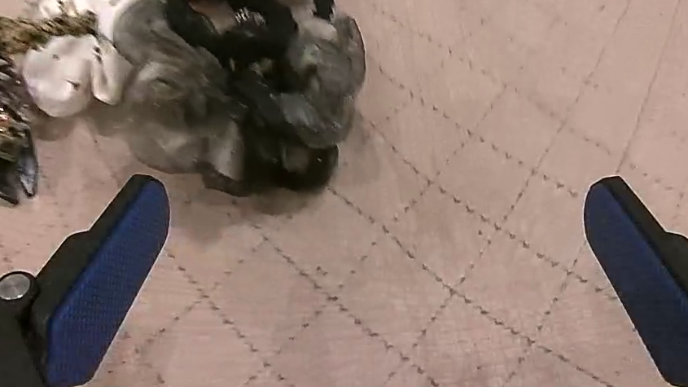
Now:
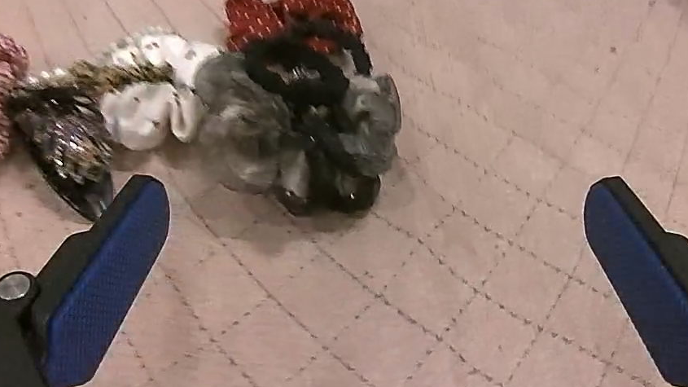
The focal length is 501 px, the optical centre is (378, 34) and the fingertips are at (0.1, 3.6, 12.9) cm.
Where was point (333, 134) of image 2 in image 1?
[271, 98]
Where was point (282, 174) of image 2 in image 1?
[210, 149]
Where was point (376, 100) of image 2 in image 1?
[329, 51]
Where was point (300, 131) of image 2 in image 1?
[235, 93]
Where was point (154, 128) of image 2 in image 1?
[74, 90]
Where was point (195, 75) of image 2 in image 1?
[114, 26]
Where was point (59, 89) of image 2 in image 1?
out of view
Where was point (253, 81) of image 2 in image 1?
[176, 34]
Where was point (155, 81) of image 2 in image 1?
[75, 33]
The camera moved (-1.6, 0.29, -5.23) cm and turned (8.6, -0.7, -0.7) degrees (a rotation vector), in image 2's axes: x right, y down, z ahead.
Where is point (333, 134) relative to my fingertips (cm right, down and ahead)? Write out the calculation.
Same point in image 1: (271, 98)
Lens distortion: small
With the camera's turn undone = (271, 98) rotated by (-8.6, 0.7, 0.7) degrees = (273, 175)
Disparity in x = 273 − 333 = -60 px
Pixels from centre = 273 − 378 = -105 px
Depth = (focal length × move right − pixels from centre × move ahead) / disparity = (501 × (-1.6) − (-105) × (-5.23)) / (-60) = (-801.6 − 549.15) / (-60) = -1350.75 / (-60) = 22.5 cm
Right of the camera = (x − centre x) × depth / focal length = (333 − 378) × 22.5 / 501 = -2.0 cm
Down from the camera = (y − centre y) × depth / focal length = (134 − 34) × 22.5 / 501 = 4.5 cm
Offset = (right, down, depth) − fingertips = (-2.0, 4.5, 22.5) − (0.1, 3.6, 12.9) = (-2.1, 0.9, 9.6) cm
Between the fingers? no
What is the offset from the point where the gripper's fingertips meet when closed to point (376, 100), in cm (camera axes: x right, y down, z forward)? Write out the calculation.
Same point in image 1: (329, 51)
Lens distortion: small
With the camera's turn undone = (329, 51) rotated by (-8.6, 0.7, 0.7) degrees = (334, 127)
Disparity in x = 334 − 376 = -42 px
Pixels from centre = 334 − 378 = -44 px
Depth = (focal length × move right − pixels from centre × move ahead) / disparity = (501 × (-1.6) − (-44) × (-5.23)) / (-42) = (-801.6 − 230.12) / (-42) = -1031.72 / (-42) = 24.6 cm
Right of the camera = (x − centre x) × depth / focal length = (376 − 378) × 24.6 / 501 = -0.1 cm
Down from the camera = (y − centre y) × depth / focal length = (100 − 34) × 24.6 / 501 = 3.2 cm
Offset = (right, down, depth) − fingertips = (-0.1, 3.2, 24.6) − (0.1, 3.6, 12.9) = (-0.2, -0.4, 11.7) cm
Between the fingers? no
